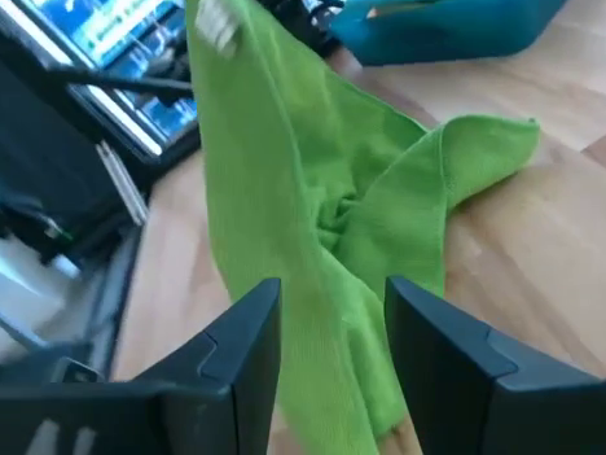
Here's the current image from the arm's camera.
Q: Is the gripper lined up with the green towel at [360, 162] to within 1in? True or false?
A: false
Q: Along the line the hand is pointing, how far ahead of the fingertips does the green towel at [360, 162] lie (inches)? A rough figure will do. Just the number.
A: 10
